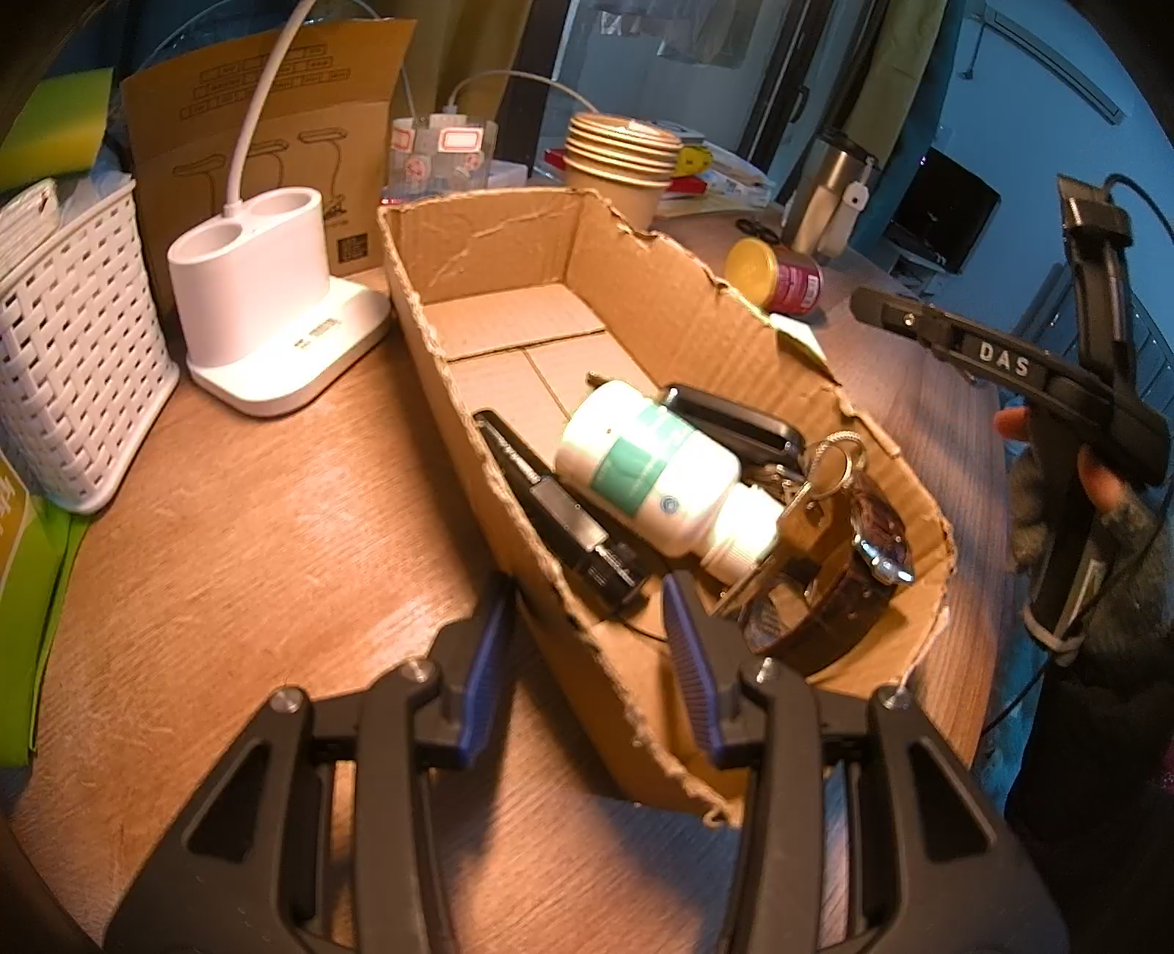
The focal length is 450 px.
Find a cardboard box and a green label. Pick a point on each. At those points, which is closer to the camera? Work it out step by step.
Cardboard box: at (519, 293), depth ≈ 25.1 cm
Green label: at (637, 459), depth ≈ 13.8 cm
Compare the depths: 13.8 < 25.1
Closer to the camera: green label
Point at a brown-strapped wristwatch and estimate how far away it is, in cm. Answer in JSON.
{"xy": [808, 617], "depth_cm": 10.6}
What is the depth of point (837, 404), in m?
0.144
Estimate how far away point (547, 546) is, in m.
0.152
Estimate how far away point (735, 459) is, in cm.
14.8
